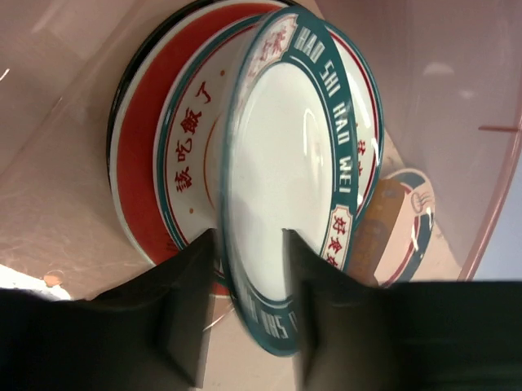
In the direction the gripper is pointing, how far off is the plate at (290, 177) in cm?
Along the gripper's pointing direction, the plate at (290, 177) lies ahead of the fingertips by 4.8 centimetres.
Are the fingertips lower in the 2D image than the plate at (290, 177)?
Yes.
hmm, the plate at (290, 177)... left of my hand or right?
From the hand's current position, the plate at (290, 177) is to the right.
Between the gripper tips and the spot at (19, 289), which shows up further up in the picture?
In the picture, the gripper tips appear further up.
